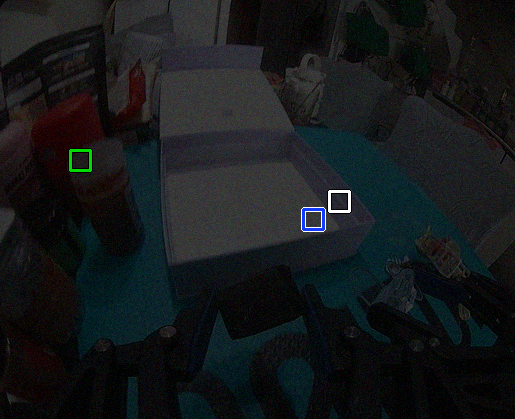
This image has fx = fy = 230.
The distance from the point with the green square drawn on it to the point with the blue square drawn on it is 28.5 centimeters.
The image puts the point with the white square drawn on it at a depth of 29.0 centimeters.
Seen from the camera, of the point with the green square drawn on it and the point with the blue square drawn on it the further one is the point with the blue square drawn on it.
